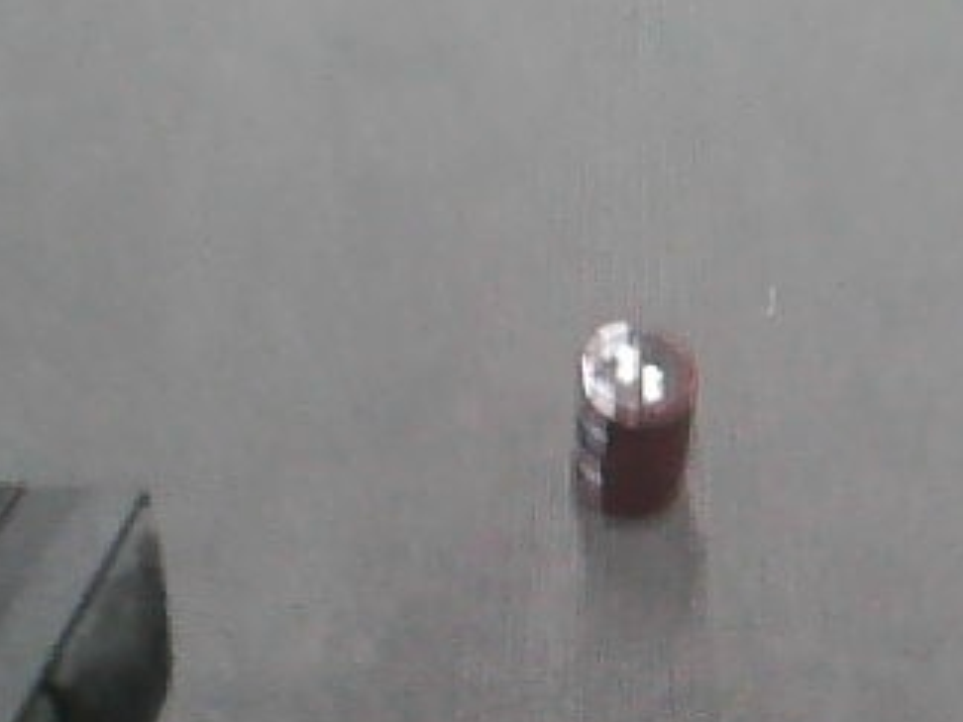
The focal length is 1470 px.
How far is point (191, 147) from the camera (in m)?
0.49
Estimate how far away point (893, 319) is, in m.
0.45
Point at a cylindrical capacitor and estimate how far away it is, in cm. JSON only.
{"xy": [631, 375], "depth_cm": 36.6}
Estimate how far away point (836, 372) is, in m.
0.43
